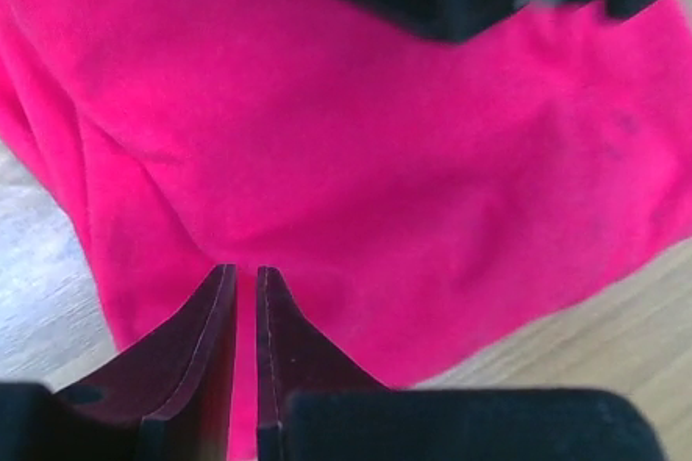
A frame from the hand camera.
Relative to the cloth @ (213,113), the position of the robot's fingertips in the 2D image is lower.
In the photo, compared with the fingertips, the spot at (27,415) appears lower.
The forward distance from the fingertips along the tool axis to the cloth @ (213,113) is 2 in.
